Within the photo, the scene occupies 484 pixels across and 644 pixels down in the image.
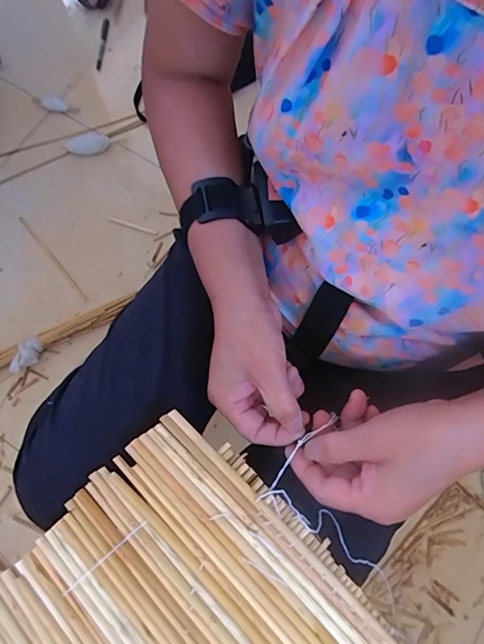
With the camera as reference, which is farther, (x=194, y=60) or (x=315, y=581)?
(x=194, y=60)

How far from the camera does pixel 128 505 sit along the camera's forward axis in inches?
11.27

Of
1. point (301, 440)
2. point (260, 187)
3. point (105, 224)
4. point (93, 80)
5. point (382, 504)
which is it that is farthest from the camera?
point (93, 80)

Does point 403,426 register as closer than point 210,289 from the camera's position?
Yes

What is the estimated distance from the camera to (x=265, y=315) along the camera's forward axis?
31.1cm

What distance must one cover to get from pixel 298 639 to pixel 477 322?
0.237 metres

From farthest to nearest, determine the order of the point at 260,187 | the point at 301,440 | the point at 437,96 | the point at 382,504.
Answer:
the point at 260,187 > the point at 301,440 > the point at 382,504 > the point at 437,96

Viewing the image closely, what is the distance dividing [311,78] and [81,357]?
0.683 metres

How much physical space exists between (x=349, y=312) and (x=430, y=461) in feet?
0.433

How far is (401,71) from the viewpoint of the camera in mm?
206

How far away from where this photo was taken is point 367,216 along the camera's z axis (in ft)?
0.940

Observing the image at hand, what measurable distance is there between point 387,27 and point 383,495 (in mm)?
254

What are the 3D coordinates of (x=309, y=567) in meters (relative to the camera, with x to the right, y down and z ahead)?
(0.043, 0.159, 0.273)

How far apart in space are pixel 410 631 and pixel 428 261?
637 millimetres

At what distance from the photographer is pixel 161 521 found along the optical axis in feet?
0.925

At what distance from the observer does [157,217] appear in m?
0.857

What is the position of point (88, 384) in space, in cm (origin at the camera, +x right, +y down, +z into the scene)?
(-12.0, 4.9, 32.9)

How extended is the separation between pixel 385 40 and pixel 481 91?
0.050m

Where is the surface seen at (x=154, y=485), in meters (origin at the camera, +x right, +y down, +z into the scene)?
(-0.060, 0.112, 0.289)

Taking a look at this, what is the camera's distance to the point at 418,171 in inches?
9.62

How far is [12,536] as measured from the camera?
2.242 feet

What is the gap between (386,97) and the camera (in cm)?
21.8
